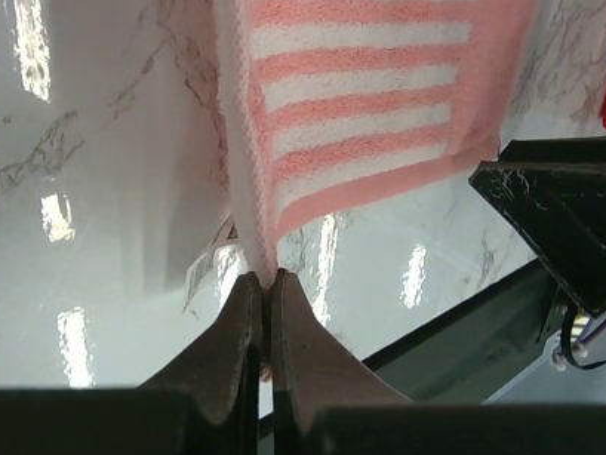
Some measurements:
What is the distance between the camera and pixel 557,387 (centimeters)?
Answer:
62.4 centimeters
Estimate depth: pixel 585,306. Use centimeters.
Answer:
24.7 centimeters
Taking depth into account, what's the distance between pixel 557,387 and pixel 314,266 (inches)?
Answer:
18.8 inches
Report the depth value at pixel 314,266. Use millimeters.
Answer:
256 millimeters
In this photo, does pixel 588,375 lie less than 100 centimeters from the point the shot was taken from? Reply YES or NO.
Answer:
YES
